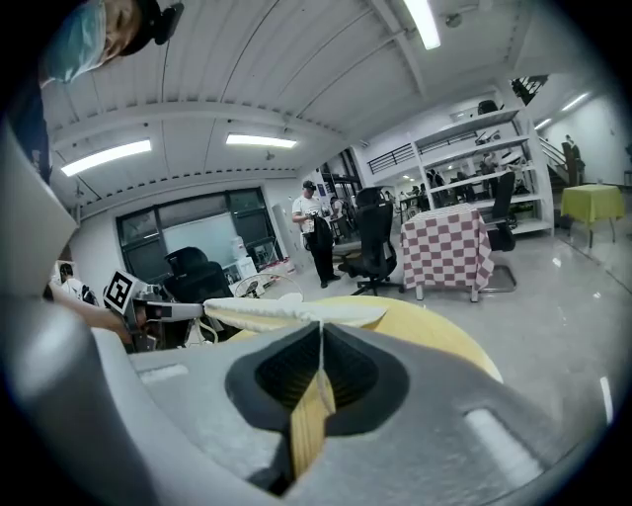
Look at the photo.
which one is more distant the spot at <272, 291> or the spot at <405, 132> The spot at <405, 132>, I'd say.
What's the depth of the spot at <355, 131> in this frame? Close to 2.87 m.
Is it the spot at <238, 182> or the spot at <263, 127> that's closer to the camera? It's the spot at <263, 127>.
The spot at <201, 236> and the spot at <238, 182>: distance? Approximately 1.57 m.
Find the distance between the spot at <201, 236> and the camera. Approximately 2.90 m.
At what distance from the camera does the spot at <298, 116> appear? Roughly 2.07 m.
